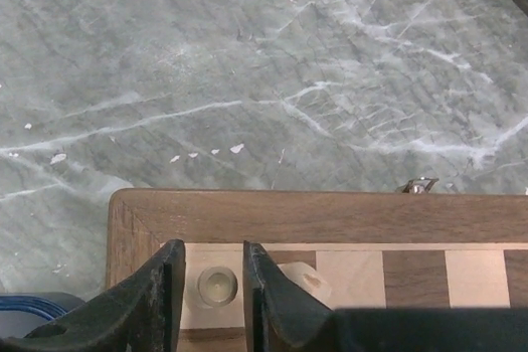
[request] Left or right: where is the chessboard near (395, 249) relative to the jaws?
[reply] Right
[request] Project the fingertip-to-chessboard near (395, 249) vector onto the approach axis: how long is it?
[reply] Approximately 0.024 m
